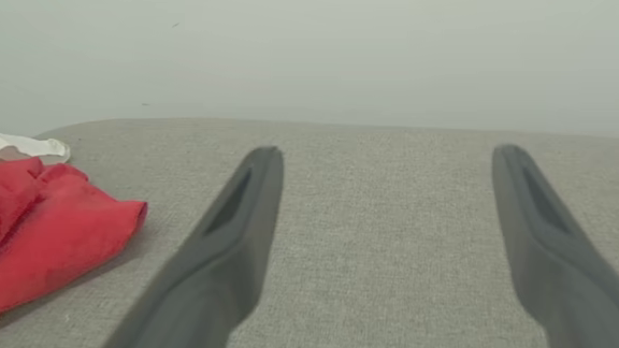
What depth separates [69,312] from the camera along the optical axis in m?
0.309

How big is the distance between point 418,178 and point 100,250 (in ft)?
0.696

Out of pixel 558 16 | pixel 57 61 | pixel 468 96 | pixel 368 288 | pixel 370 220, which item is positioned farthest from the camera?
pixel 57 61

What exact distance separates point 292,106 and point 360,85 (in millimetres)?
94

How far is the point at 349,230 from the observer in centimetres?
34.0

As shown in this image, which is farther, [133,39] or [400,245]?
[133,39]

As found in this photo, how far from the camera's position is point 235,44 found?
0.653 metres

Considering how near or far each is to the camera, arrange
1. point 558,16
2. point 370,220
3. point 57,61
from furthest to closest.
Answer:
point 57,61
point 558,16
point 370,220

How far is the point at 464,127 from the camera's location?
632 mm

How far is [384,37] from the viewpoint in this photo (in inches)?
23.61

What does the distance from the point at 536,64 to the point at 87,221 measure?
1.578 feet

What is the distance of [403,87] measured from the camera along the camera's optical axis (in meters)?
0.625

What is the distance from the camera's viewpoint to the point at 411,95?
0.629 m

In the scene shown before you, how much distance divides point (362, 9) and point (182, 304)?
0.558 m

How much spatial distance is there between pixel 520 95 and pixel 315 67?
9.91 inches

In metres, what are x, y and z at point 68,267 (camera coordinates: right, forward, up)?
(-0.129, 0.315, -0.050)

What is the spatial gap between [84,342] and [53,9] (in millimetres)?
532

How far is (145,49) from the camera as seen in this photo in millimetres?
687

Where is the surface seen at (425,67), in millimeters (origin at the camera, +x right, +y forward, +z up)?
(136, 605, 127)

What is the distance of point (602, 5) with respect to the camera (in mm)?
517

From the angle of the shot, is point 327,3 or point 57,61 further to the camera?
point 57,61

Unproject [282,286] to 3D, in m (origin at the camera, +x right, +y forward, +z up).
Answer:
(-0.014, 0.305, -0.062)
